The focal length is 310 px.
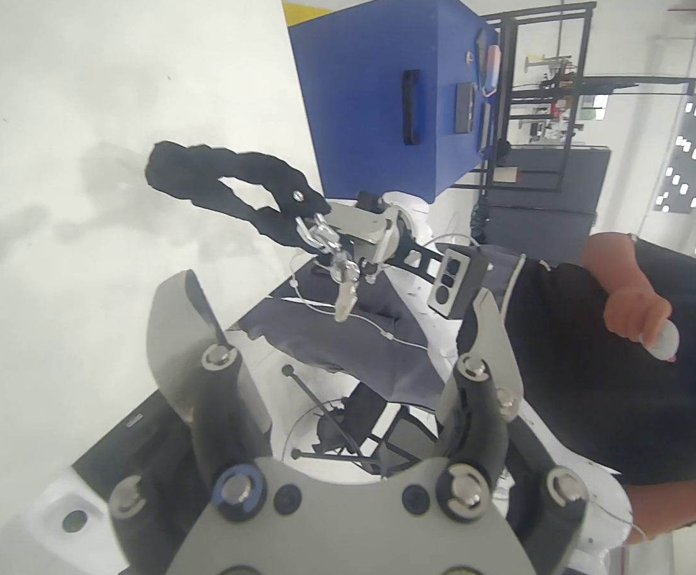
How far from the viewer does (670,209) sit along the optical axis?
463.0 centimetres

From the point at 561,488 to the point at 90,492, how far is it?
0.91m

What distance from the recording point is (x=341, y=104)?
2.259ft

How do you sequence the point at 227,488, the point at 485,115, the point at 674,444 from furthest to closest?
the point at 485,115 > the point at 674,444 > the point at 227,488

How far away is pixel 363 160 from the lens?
737 mm

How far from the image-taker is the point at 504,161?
1708 mm

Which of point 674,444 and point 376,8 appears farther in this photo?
point 376,8

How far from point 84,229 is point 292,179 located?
0.27 m

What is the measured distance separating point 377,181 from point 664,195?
662.8cm

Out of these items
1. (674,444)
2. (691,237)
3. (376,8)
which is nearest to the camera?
(674,444)

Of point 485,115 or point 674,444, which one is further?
point 485,115

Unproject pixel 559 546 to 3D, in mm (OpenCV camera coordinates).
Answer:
(46, 56, 60)

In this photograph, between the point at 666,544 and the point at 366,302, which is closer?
the point at 366,302

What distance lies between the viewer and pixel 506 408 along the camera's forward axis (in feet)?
0.28

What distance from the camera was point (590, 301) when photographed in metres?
0.59

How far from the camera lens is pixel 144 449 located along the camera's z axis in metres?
0.79

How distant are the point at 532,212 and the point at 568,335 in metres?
4.37

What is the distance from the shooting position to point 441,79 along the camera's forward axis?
609 millimetres

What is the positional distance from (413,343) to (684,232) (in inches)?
264.76

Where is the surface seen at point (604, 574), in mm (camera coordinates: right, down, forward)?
(313, 352, 323)

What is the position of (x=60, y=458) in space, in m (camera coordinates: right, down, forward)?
(-0.328, 0.195, 0.329)

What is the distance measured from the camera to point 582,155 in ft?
12.51

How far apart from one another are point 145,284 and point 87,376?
0.12m
